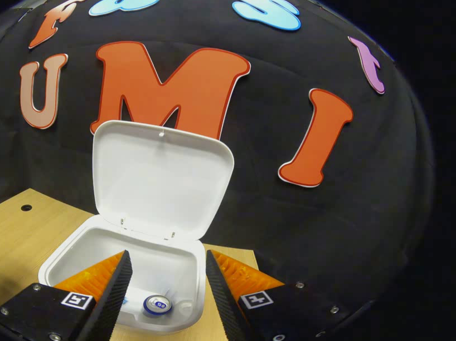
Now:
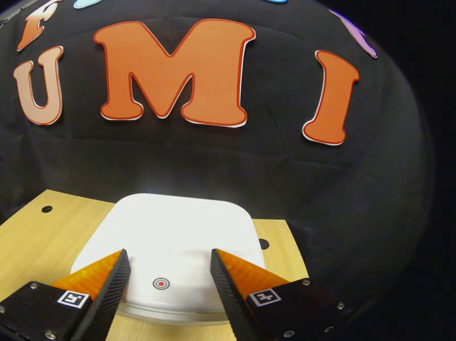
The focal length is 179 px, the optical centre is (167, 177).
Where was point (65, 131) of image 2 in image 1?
[55, 138]
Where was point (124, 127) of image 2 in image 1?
hidden
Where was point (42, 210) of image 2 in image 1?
[21, 208]
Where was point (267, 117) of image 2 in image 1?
[245, 155]
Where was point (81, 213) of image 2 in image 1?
[58, 217]
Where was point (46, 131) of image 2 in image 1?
[38, 134]
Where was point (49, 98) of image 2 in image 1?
[46, 104]
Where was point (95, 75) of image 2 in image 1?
[91, 91]
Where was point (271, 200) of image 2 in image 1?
[241, 232]
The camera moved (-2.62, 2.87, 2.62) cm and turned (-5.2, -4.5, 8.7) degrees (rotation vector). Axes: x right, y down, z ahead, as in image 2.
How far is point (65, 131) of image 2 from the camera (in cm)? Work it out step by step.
In image 1: (55, 138)
Lens distortion: too large to triangulate
Depth ≈ 46.4 cm
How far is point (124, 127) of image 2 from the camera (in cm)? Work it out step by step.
In image 1: hidden, so can't triangulate
Depth ≈ 41.4 cm
